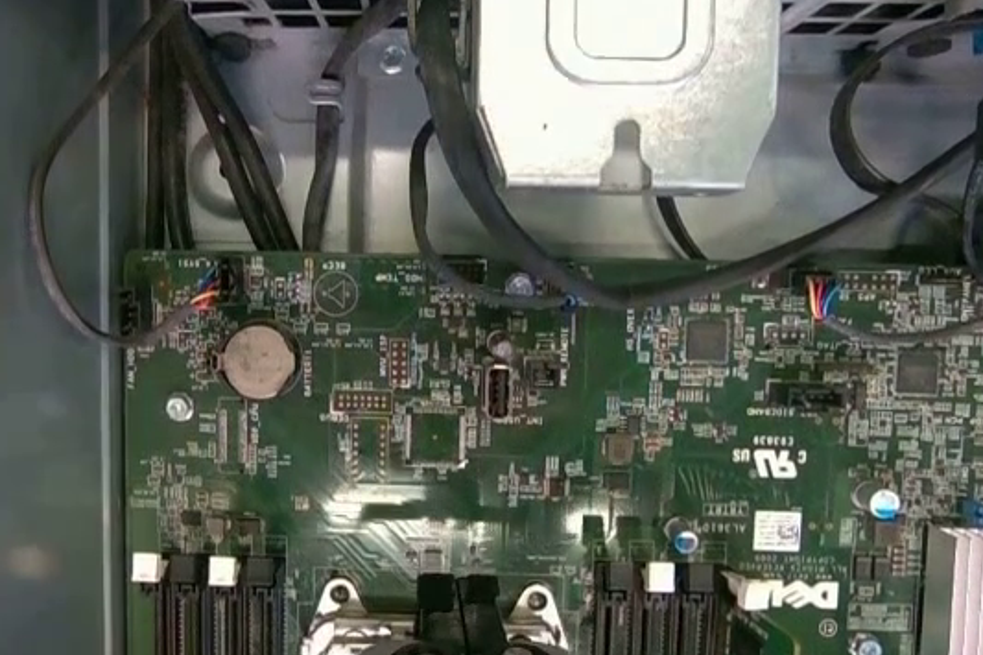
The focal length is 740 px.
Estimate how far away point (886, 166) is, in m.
0.210
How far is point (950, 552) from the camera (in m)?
0.193
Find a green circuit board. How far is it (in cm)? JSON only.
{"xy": [443, 432], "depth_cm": 20.5}
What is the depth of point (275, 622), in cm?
20.6
